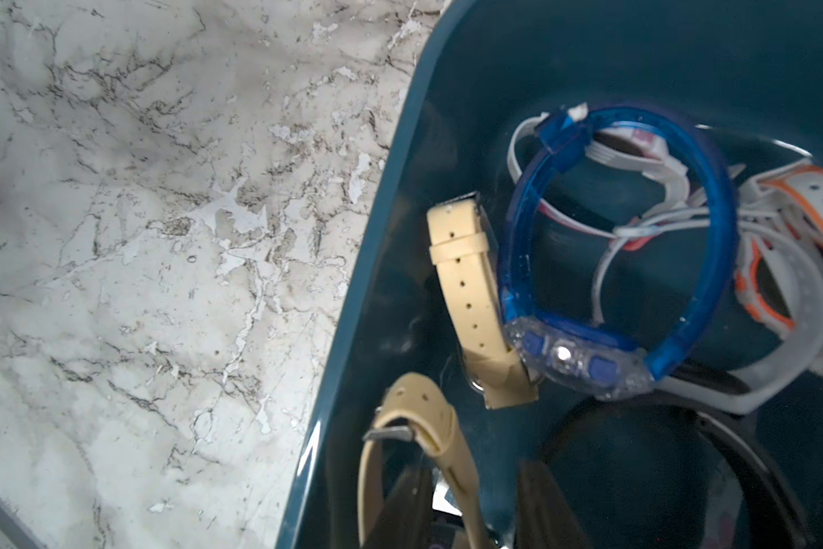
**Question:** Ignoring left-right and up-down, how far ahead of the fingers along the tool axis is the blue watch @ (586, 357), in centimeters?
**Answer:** around 1.5 cm

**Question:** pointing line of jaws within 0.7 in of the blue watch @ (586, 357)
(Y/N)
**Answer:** N

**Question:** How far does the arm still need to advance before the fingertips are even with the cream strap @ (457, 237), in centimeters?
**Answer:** around 4.1 cm

